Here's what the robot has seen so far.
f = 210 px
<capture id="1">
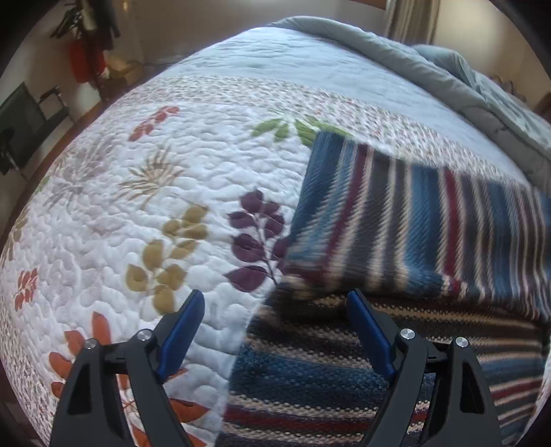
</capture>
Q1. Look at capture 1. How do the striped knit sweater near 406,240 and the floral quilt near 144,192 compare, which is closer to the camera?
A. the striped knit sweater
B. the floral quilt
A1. A

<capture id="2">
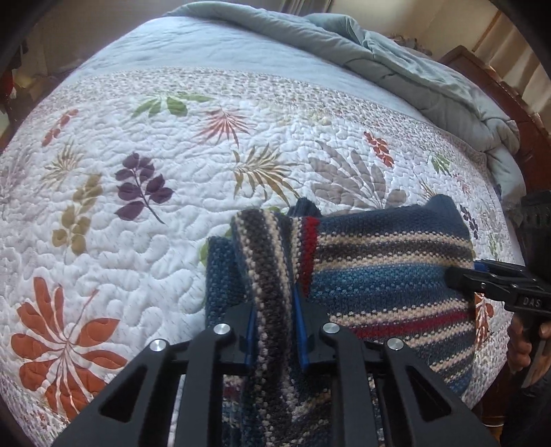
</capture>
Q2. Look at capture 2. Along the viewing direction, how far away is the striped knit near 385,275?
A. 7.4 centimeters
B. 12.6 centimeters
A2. B

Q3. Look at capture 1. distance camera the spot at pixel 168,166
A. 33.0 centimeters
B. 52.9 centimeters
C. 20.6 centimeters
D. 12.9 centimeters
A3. C

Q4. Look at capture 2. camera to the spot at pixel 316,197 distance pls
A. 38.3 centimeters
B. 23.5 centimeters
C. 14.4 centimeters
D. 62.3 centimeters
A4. B

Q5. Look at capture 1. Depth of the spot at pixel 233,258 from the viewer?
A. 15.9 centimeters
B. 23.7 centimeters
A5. A

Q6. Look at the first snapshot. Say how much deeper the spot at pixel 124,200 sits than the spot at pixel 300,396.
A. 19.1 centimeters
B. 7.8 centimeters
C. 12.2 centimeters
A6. B

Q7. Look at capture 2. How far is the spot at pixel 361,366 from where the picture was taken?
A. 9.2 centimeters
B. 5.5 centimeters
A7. B

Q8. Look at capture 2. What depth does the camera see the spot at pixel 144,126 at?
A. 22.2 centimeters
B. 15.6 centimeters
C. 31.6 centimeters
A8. A

